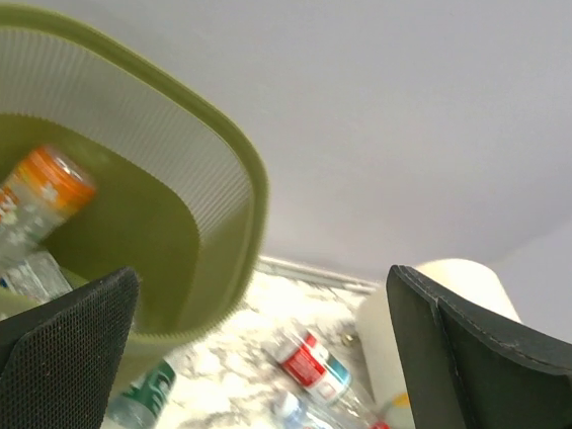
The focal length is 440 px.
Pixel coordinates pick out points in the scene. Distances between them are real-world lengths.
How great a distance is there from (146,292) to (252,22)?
1.010ft

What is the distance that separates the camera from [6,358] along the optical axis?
0.079 m

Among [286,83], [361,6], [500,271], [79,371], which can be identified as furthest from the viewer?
[500,271]

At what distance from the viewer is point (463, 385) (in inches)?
3.53

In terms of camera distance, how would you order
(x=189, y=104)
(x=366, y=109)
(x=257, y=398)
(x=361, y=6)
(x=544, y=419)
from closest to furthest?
1. (x=544, y=419)
2. (x=189, y=104)
3. (x=361, y=6)
4. (x=366, y=109)
5. (x=257, y=398)

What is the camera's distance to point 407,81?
1.733 ft

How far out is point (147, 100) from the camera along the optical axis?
40.2 cm

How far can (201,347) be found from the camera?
58.8 cm

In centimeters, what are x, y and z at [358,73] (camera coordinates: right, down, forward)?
(8.4, -16.2, 50.7)

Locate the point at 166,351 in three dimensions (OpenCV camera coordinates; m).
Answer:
(-0.066, 0.075, 0.239)

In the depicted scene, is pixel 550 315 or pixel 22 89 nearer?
pixel 22 89

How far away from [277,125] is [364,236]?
0.327 m

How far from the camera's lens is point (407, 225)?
0.794 metres

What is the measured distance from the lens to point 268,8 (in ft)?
1.398

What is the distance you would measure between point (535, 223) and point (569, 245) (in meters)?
0.087

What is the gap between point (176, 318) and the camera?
0.411 m

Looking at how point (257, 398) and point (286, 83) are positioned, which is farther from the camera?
point (257, 398)

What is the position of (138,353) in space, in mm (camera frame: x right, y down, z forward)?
(-76, 72, 225)

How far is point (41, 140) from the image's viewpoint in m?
0.406

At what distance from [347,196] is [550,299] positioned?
1.703 feet

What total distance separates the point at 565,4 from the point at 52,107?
1.757 ft

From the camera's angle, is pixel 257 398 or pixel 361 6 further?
pixel 257 398

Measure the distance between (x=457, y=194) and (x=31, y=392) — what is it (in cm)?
74.2
